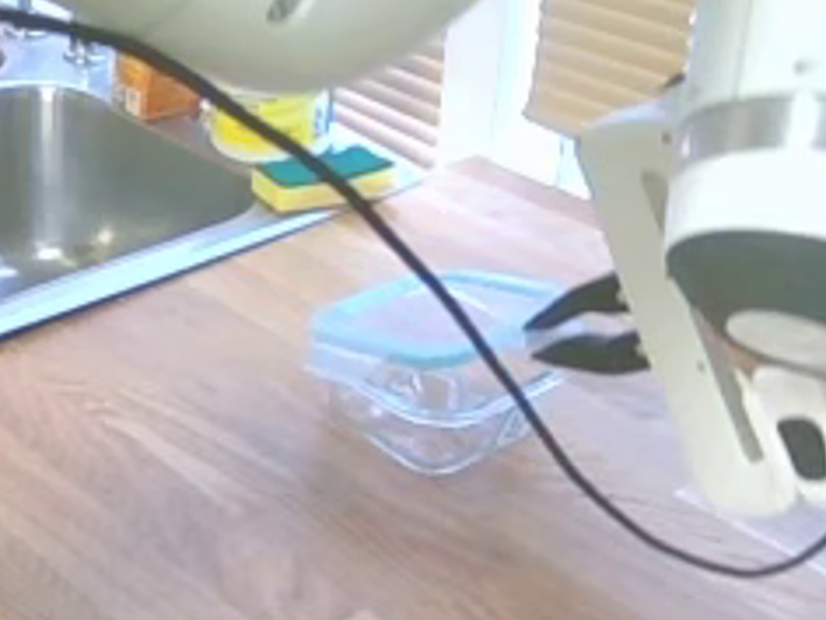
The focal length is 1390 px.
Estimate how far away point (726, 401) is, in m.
0.618
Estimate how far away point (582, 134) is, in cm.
64.2
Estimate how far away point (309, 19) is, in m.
0.309
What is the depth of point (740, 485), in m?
0.627
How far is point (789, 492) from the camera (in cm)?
59.3
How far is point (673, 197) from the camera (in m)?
0.455
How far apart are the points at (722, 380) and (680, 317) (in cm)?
3.3
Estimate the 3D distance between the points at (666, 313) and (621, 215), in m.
0.049
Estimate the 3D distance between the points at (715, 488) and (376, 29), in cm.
40.5
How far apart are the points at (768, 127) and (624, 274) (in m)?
0.220
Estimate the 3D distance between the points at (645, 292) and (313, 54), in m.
0.368
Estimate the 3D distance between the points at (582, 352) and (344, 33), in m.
0.429
